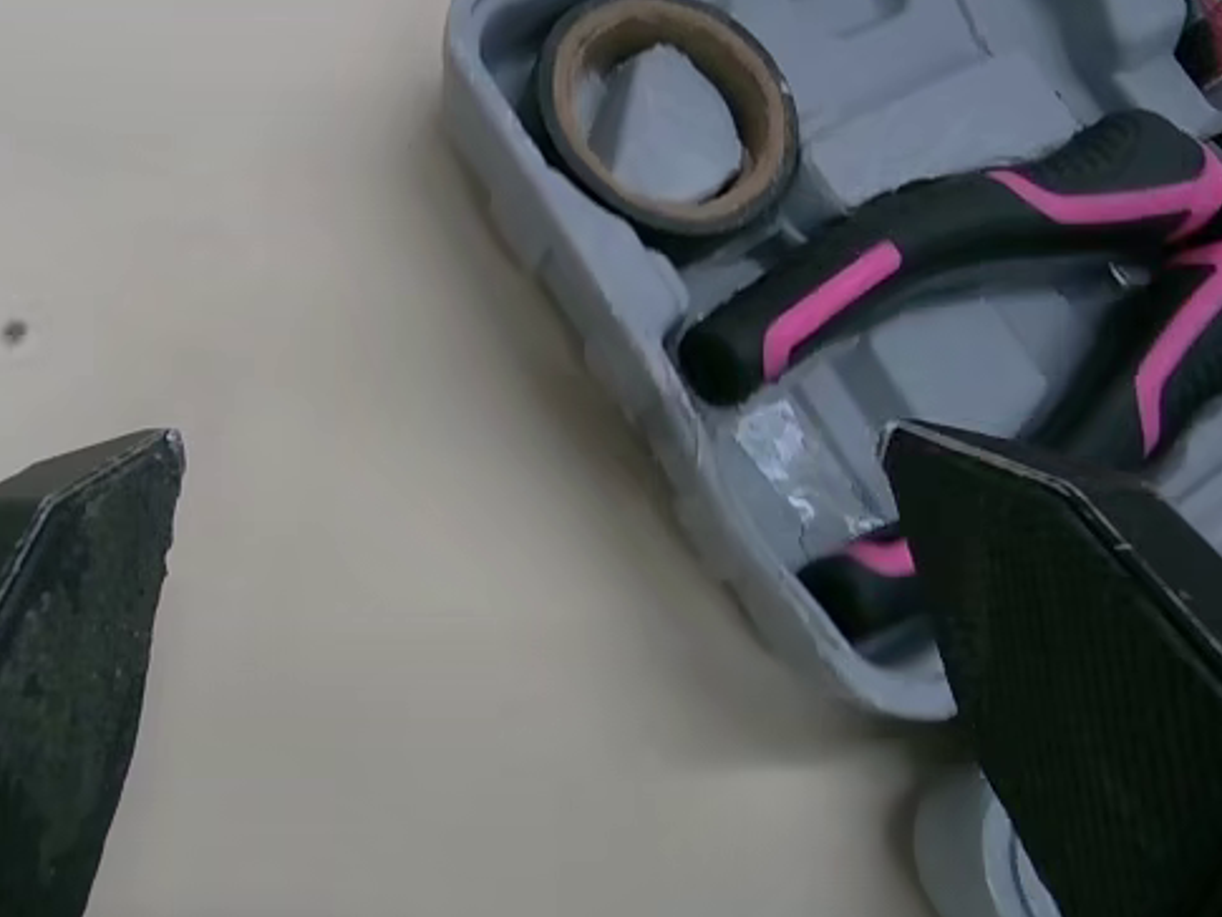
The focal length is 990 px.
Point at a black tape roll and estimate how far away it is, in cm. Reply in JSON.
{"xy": [605, 31], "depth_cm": 15.3}
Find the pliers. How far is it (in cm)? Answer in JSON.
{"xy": [1132, 190], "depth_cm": 15.8}
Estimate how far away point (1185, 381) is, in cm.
15.3
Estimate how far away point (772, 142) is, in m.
0.15
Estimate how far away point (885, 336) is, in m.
0.15
